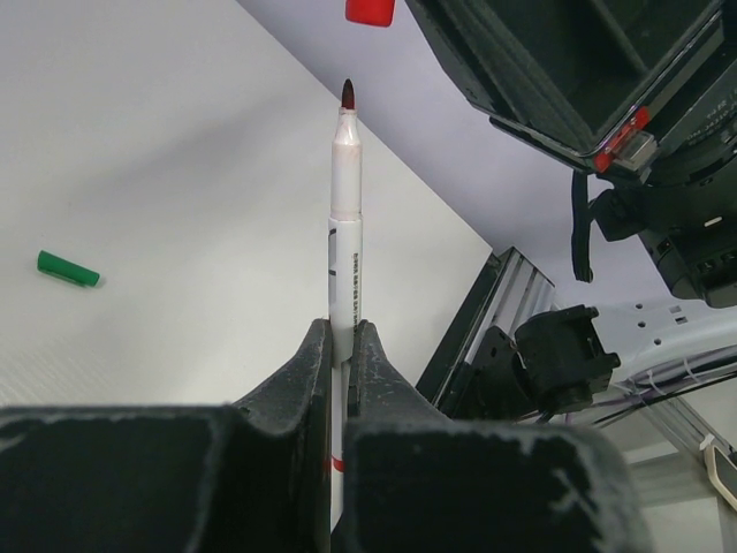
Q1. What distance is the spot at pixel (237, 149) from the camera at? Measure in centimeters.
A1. 50.8 cm.

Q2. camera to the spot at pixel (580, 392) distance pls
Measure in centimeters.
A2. The depth is 40.2 cm.

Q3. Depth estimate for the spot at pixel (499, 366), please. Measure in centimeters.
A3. The depth is 46.6 cm.

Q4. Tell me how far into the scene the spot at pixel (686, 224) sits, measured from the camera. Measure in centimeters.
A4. 21.6 cm.

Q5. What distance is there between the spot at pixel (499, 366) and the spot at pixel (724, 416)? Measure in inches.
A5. Approximately 22.7 in.

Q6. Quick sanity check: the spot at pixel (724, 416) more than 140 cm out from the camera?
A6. No.

